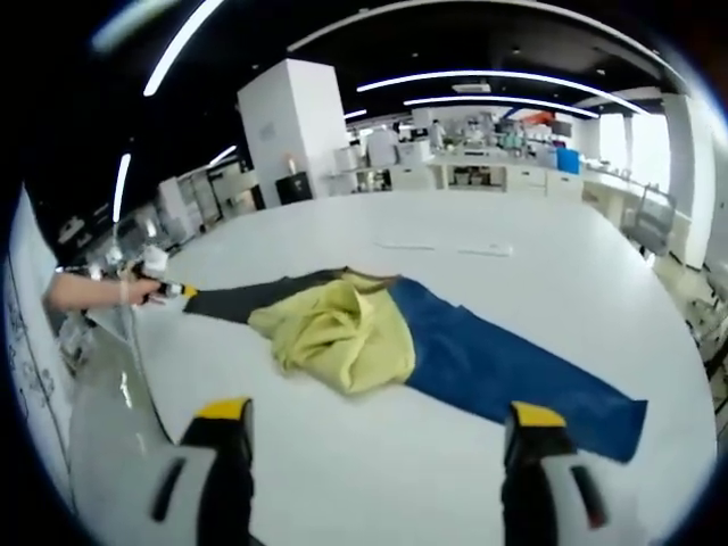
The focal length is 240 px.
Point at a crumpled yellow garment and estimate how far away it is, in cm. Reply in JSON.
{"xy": [339, 330], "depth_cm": 30.5}
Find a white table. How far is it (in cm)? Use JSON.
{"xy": [479, 222], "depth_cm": 60.8}
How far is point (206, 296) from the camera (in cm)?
54.7
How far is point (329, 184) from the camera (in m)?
2.815
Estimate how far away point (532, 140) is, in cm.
419.1
